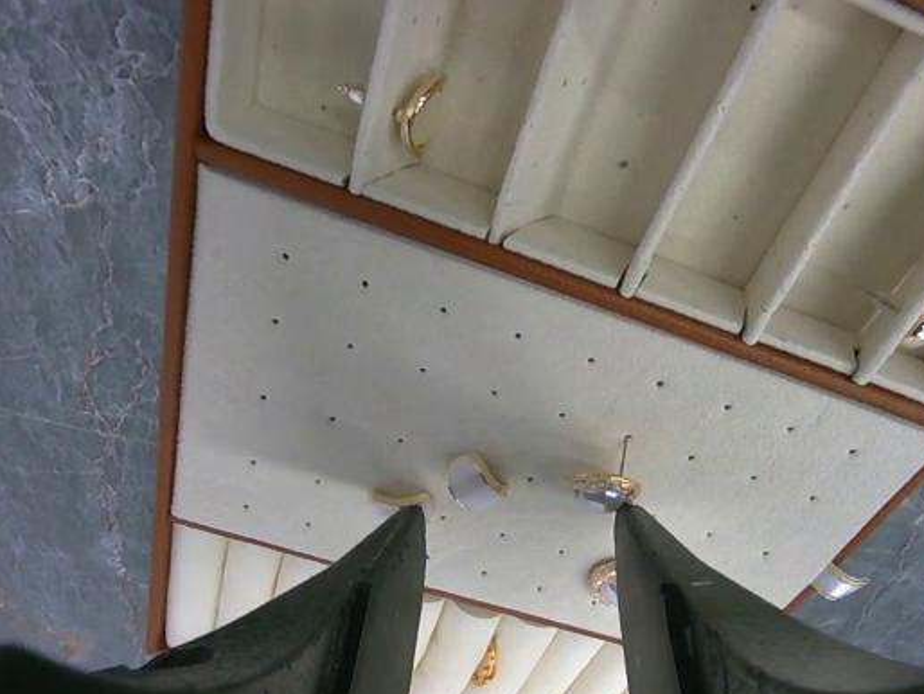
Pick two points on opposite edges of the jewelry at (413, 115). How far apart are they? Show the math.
Real size ≈ 1.1 cm
Edges: (405, 146), (424, 81)
Apparent size = √((424 − 405)² + (146 − 81)²) = 68 px
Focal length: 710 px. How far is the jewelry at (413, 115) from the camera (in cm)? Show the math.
Depth = focal length × real size / apparent size = 710 × 1.1 / 68 = 11.5 cm
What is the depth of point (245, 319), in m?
0.13
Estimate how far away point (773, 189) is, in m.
0.13
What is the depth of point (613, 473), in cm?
15.1
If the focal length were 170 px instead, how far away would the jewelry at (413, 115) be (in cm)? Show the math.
Depth = focal length × real size / apparent size = 170 × 1.1 / 68 = 2.8 cm
